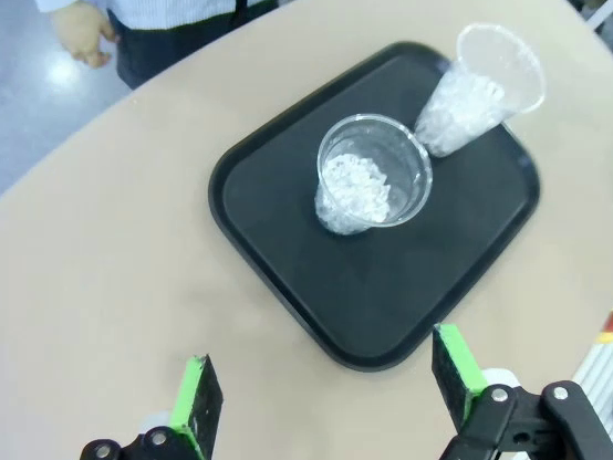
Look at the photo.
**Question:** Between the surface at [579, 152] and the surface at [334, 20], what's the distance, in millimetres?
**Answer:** 394mm

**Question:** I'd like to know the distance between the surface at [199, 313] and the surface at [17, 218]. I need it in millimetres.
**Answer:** 232mm

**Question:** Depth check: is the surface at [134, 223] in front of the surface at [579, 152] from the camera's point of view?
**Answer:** yes

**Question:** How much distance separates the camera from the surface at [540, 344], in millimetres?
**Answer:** 408mm

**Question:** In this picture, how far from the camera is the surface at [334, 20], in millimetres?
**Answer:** 465mm

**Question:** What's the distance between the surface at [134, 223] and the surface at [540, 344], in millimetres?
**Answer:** 476mm

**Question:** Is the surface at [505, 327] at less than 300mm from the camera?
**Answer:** no

